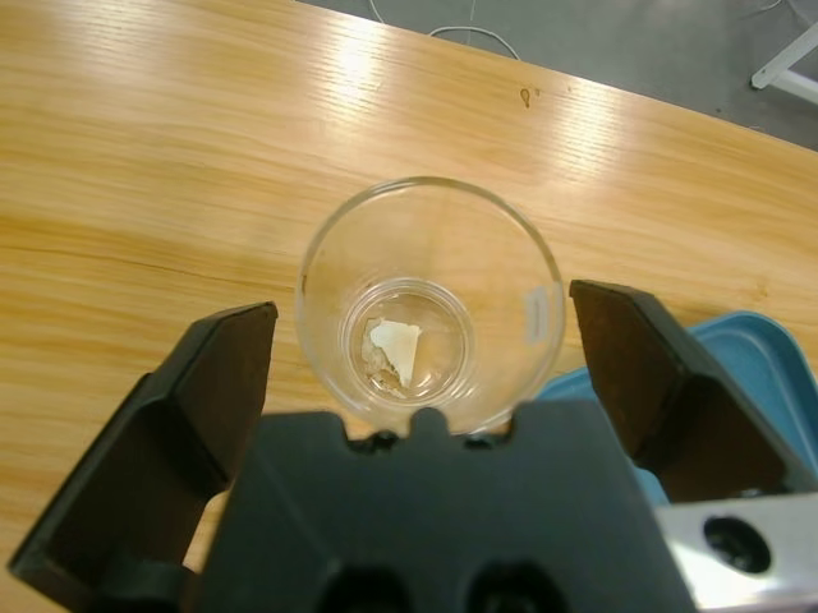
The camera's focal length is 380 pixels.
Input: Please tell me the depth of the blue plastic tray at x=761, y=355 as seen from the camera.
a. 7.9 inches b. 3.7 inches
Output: a. 7.9 inches
